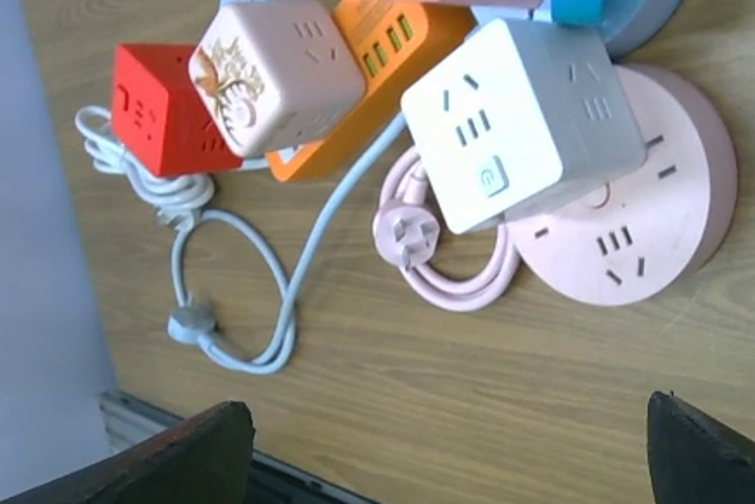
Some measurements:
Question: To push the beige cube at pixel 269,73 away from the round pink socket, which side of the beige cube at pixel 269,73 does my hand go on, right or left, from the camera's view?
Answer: right

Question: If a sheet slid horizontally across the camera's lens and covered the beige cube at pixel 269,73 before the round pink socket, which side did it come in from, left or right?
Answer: left

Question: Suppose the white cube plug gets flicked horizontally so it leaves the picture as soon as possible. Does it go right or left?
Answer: right

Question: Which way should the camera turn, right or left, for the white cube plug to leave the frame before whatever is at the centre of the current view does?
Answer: left

